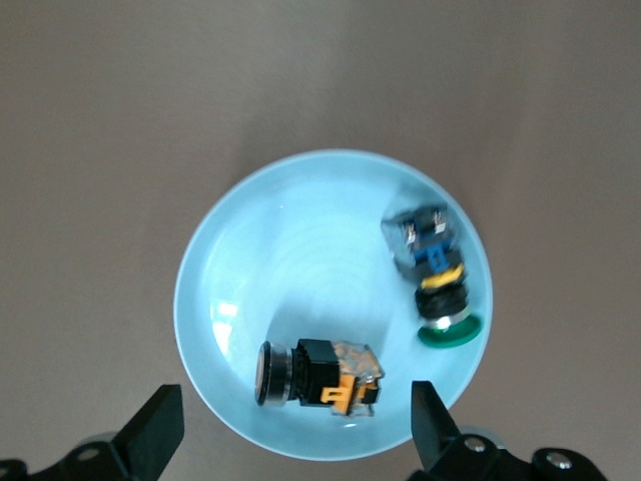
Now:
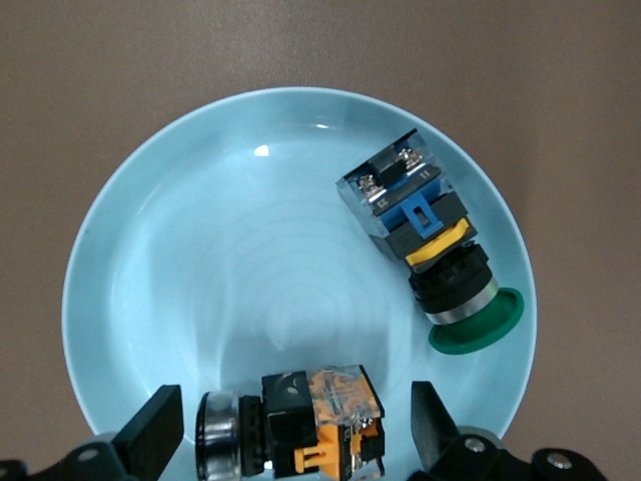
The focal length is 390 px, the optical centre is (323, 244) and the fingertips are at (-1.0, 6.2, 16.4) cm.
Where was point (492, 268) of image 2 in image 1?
[468, 300]
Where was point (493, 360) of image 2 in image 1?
[452, 358]
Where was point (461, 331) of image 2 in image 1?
[438, 334]
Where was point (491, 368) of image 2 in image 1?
[450, 363]
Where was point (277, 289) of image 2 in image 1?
[323, 281]
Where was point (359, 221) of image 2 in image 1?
[389, 249]
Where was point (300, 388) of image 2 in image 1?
[329, 350]
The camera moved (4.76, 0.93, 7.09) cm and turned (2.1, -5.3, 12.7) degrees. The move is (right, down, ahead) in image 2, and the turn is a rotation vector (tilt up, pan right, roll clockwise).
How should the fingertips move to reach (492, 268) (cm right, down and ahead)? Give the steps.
Match in image 1: (468, 300)
Lens distortion: small
With the camera's turn undone = (468, 300) rotated by (-2.1, 5.3, -12.7) degrees = (522, 278)
Parallax in x = 522 - 492 = 30 px
Pixels from centre = 522 - 323 = 199 px
Depth = (focal length * move right - pixels from centre * move ahead) / parallax = (390 * 4.76 - 199 * 7.09) / 30 = (1856.4 - 1410.91) / 30 = 445.49 / 30 = 14.8 cm
Right of the camera = (x - centre x) * depth / focal length = (492 - 323) * 14.8 / 390 = 6.4 cm
Down from the camera = (y - centre y) * depth / focal length = (268 - 244) * 14.8 / 390 = 0.9 cm
Offset = (right, down, depth) - fingertips = (6.4, 0.9, 14.8) - (-1.0, 6.2, 16.4) = (7.4, -5.3, -1.6) cm
Would the fingertips close on that exact spot? no
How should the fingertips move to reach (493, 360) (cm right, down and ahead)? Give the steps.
Match in image 1: (452, 358)
Lens distortion: small
With the camera's turn undone = (452, 358) rotated by (-2.1, 5.3, -12.7) degrees = (520, 341)
Parallax in x = 520 - 493 = 27 px
Pixels from centre = 520 - 323 = 197 px
Depth = (focal length * move right - pixels from centre * move ahead) / parallax = (390 * 4.76 - 197 * 7.09) / 27 = (1856.4 - 1396.73) / 27 = 459.67 / 27 = 17.0 cm
Right of the camera = (x - centre x) * depth / focal length = (493 - 323) * 17.0 / 390 = 7.4 cm
Down from the camera = (y - centre y) * depth / focal length = (360 - 244) * 17.0 / 390 = 5.1 cm
Offset = (right, down, depth) - fingertips = (7.4, 5.1, 17.0) - (-1.0, 6.2, 16.4) = (8.4, -1.1, 0.6) cm
Would the fingertips close on that exact spot? no
